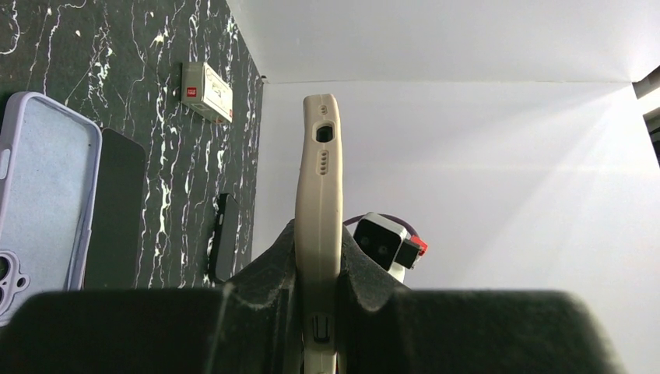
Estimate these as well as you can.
Q1. How far from the camera would you say the point at (x=89, y=107) is?
A1. ~28.5 centimeters.

Q2. Need depth of the point at (x=513, y=153) from the camera.
A2. ~81.7 centimeters.

Q3. Give me the range from the camera to the point at (x=360, y=245).
A3. ~30.5 centimeters.

Q4. How far off is the point at (x=583, y=209) from whoever took this picture?
A4. ~77.1 centimeters.

Q5. What's the depth to the point at (x=393, y=245)?
A5. ~29.9 centimeters.

Q6. Estimate how far the point at (x=626, y=147) lies from the point at (x=583, y=209) in the physical scene.
A6. ~19.3 centimeters.

Q7. Which one is farther, camera-wise: the point at (x=127, y=113) or the point at (x=626, y=147)?
A7. The point at (x=626, y=147).

